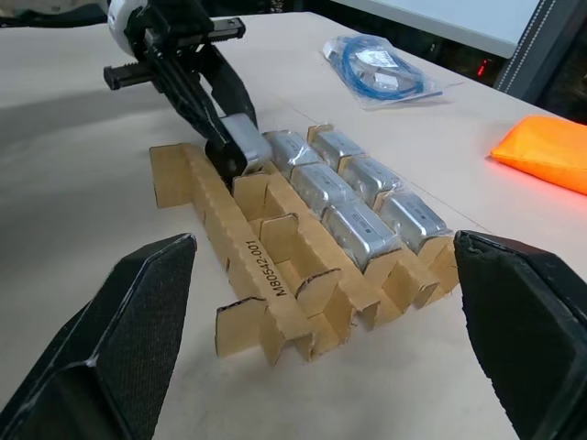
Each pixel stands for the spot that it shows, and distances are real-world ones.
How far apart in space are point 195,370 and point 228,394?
0.073 ft

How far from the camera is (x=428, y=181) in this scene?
373 millimetres

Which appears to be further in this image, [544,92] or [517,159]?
[544,92]

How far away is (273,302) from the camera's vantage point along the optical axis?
7.47 inches

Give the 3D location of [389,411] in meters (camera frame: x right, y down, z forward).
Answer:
(0.054, 0.105, 0.191)

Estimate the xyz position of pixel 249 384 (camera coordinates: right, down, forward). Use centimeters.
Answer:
(-2.1, 9.0, 19.2)

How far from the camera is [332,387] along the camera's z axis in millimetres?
197

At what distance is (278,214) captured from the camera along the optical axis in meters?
0.251

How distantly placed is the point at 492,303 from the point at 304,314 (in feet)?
0.389

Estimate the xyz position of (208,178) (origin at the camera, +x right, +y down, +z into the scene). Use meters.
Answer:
(-0.057, -0.027, 0.256)

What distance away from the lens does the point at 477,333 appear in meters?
0.086

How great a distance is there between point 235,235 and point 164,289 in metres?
0.144

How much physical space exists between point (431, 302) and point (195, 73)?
0.238 m

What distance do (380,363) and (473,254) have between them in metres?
0.147

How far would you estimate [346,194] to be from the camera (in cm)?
24.5

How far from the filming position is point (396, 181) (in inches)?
10.76

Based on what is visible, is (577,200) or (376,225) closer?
(376,225)

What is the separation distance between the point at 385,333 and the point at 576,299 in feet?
0.586

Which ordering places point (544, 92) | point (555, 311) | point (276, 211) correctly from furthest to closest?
point (544, 92), point (276, 211), point (555, 311)

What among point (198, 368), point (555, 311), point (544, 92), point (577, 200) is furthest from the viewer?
point (544, 92)

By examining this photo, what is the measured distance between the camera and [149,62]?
0.829 ft

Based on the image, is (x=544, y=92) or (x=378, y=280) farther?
(x=544, y=92)

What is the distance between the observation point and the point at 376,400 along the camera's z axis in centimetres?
19.5
